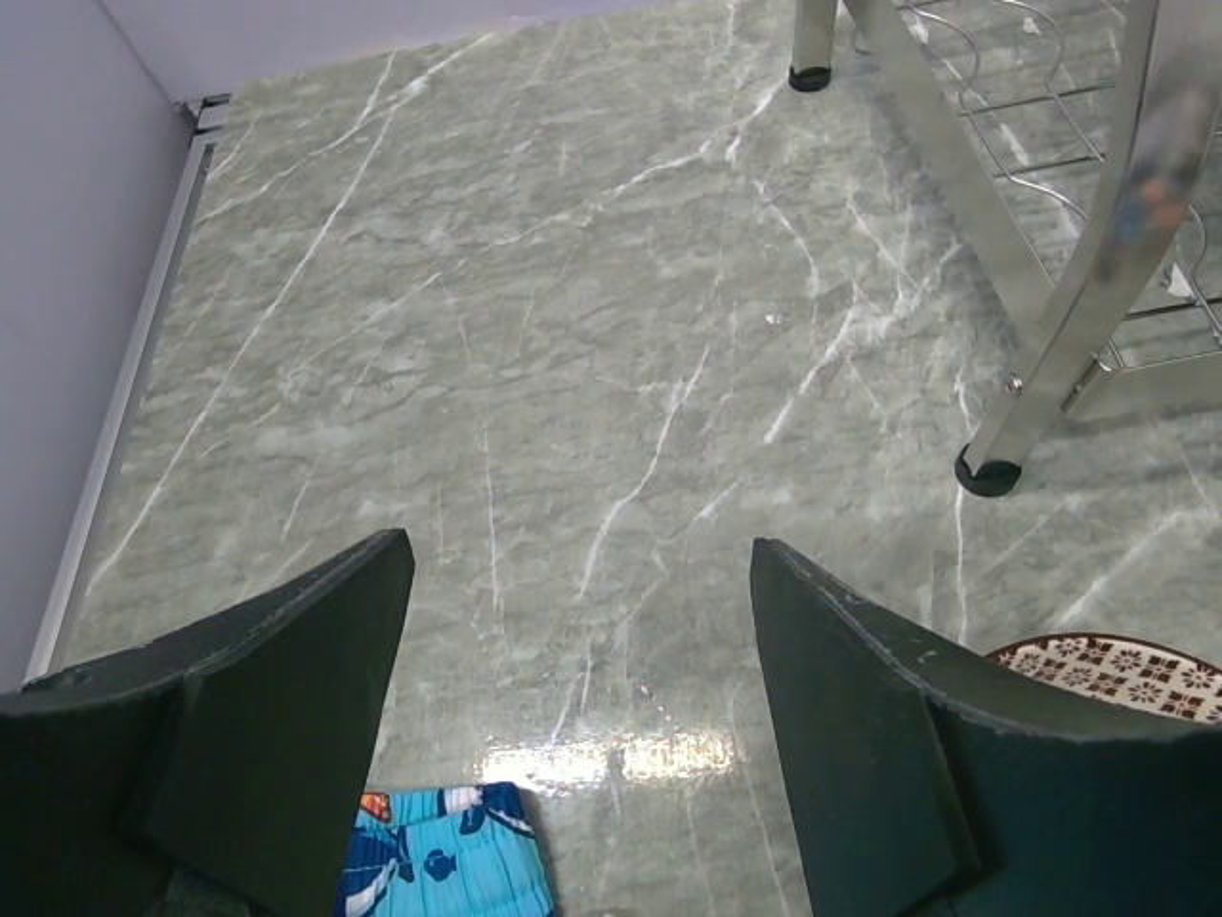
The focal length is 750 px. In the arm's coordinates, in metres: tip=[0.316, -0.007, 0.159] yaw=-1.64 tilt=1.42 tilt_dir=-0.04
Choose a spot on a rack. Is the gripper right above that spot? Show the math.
Rack: pixel (1062, 115)
Where the gripper would land: (650, 715)
Error right in the picture ~ 0.220 m
Error up in the picture ~ 0.296 m
Picture right, in the arm's axes = (cos(yaw), sin(yaw)) = (cos(-1.64), sin(-1.64)) = (-0.069, -0.998)
Picture up, in the arm's axes = (-sin(yaw), cos(yaw)) = (0.998, -0.069)
Move = error right * picture right + error up * picture up = 0.220 * (-0.069, -0.998) + 0.296 * (0.998, -0.069) = (0.280, -0.240) m
Target = tip + move = (0.316, -0.007) + (0.280, -0.240) = (0.596, -0.247) m
Distance to move = sqrt(0.280**2 + (-0.240)**2) = 0.369 m
Lined up (within 0.02 m)? 0.369 >= 0.02, so no
